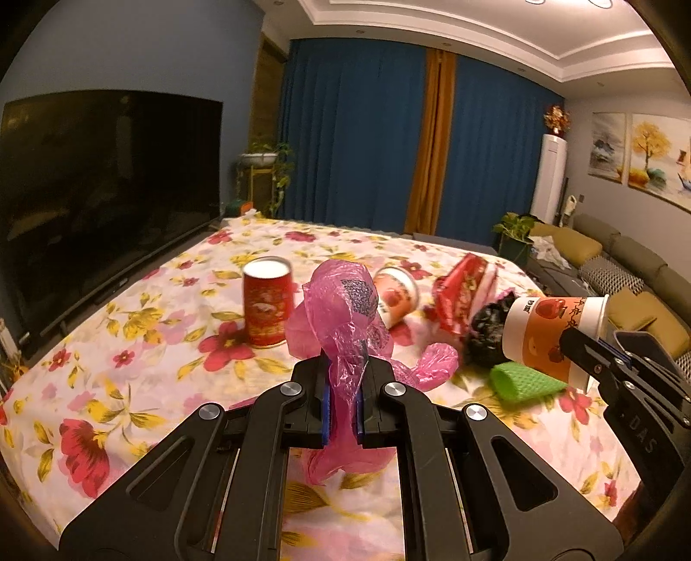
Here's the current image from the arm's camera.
Q1. Which is the closer of the two, the red cup at (265, 308) or the crumpled pink plastic bag at (341, 314)? Format: JSON
A1. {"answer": "crumpled pink plastic bag"}

Q2. Which is the closer of the two, the red snack wrapper at (464, 298) or the black bag at (486, 336)? Format: JSON
A2. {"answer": "black bag"}

Q3. Which is the closer of the two, the flowered tablecloth at (142, 336) or the surface at (399, 112)? Format: JSON
A3. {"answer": "flowered tablecloth at (142, 336)"}

Q4. Which is the closer of the two, the surface at (391, 420) or the surface at (356, 56)? Format: JSON
A4. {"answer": "surface at (391, 420)"}

Q5. Which is the closer of the two, the surface at (471, 255) or the surface at (364, 405)? Format: JSON
A5. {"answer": "surface at (364, 405)"}

Q6. Can you tell me which is farther away, the surface at (499, 303) or the surface at (371, 108)? Format: JSON
A6. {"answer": "surface at (371, 108)"}

Q7. Estimate, in the real 3D scene, the distance from the red cup at (265, 308) to the surface at (391, 420). Use centimetres. Format: JSON
A7. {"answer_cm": 21.2}

